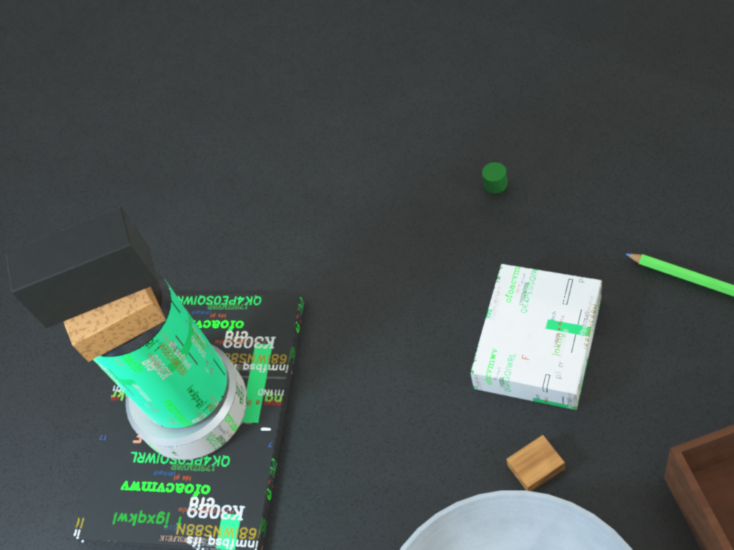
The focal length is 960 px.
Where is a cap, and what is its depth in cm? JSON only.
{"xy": [494, 177], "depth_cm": 78.0}
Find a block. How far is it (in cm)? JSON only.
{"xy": [535, 463], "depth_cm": 65.2}
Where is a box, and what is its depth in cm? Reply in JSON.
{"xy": [537, 336], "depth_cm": 68.4}
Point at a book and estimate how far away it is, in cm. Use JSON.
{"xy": [218, 480], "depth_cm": 69.3}
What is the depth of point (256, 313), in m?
0.763
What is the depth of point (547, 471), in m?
0.648
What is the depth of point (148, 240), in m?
0.835
